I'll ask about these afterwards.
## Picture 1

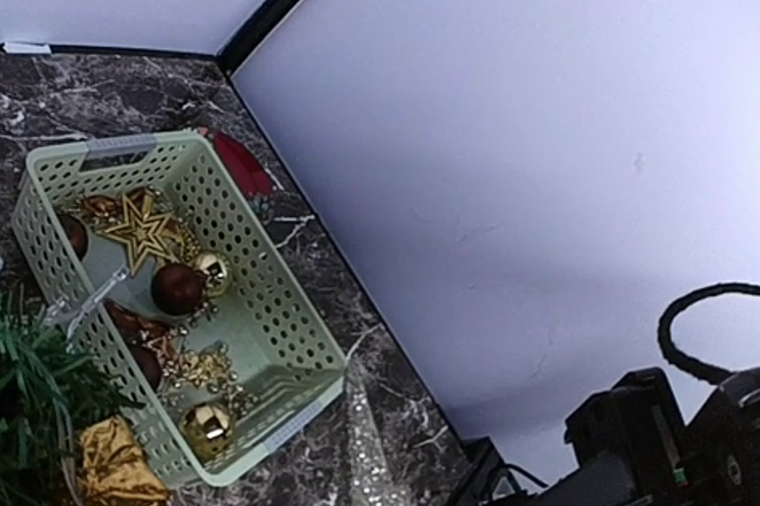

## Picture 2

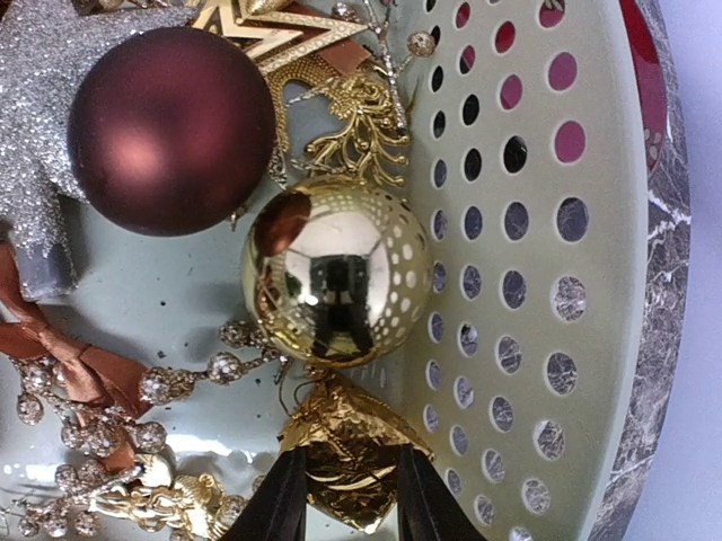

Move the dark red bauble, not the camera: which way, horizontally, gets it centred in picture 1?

right

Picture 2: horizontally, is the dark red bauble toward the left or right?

left

